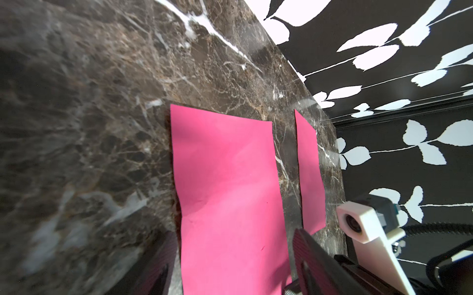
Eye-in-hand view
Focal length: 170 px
> How far should you strafe to line up with the magenta sheet @ (312, 192)?
A. left 6 in
B. right 6 in
B. right 6 in
> Approach-axis distance from fingertips to the magenta sheet @ (312, 192), please.
A. 16 in
B. 2 in
C. 7 in
D. 3 in
C. 7 in
